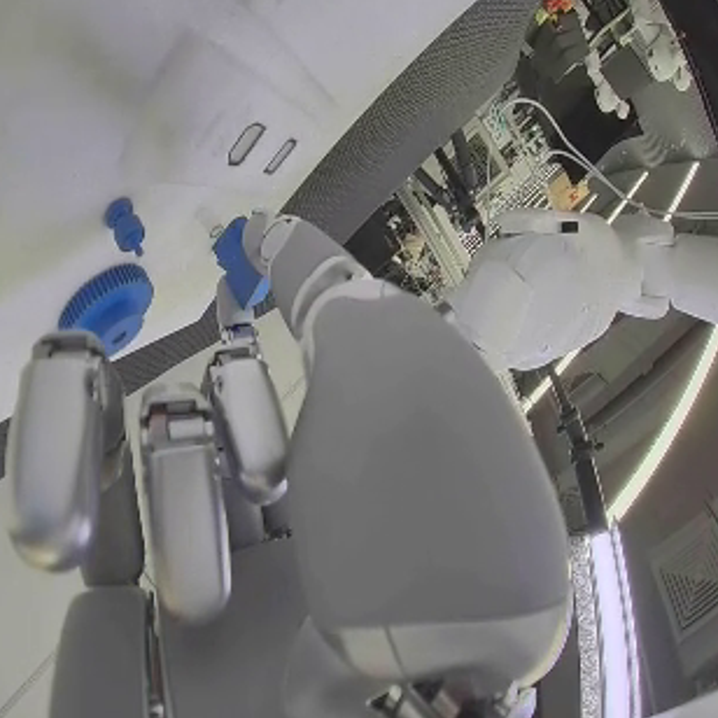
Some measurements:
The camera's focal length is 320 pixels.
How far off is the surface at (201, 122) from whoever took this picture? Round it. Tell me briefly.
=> Looks like 4 in.
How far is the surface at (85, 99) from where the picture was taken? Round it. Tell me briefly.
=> It's 2 in away.
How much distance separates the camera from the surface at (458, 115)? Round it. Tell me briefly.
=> About 17 in from the camera.
